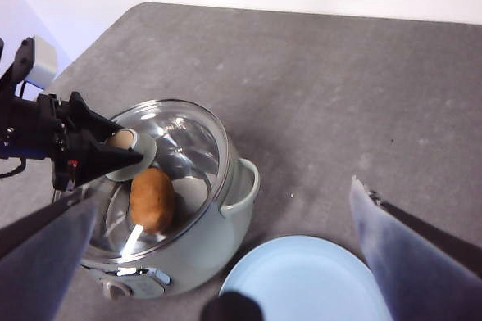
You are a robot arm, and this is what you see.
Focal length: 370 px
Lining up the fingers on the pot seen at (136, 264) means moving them 0.095 m left and 0.211 m down.
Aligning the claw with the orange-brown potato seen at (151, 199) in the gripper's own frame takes 0.095 m left and 0.187 m down.
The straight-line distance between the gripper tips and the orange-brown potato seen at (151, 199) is 0.357 m.
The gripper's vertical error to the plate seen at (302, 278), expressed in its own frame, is 0.267 m down.
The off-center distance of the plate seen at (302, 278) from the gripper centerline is 0.094 m right.
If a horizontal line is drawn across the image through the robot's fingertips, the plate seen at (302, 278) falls below it.
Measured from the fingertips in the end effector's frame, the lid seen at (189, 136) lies 0.052 m left, 0.139 m down and 0.383 m forward.
